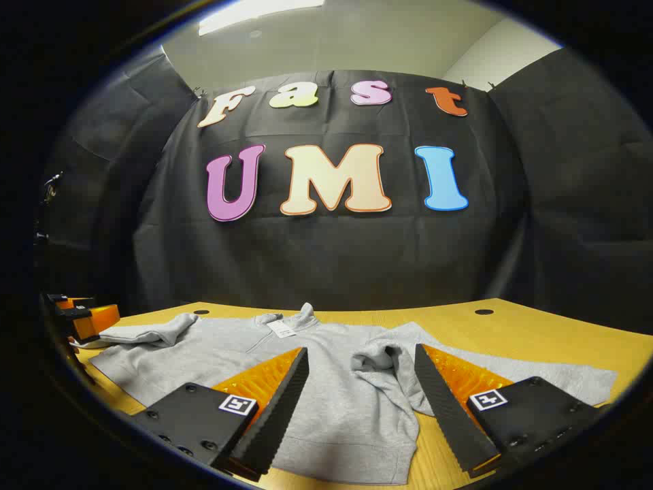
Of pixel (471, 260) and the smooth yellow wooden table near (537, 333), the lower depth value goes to the smooth yellow wooden table near (537, 333).
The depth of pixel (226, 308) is 69 centimetres.
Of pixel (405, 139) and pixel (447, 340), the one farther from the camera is pixel (405, 139).
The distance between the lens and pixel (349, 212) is 70 centimetres.
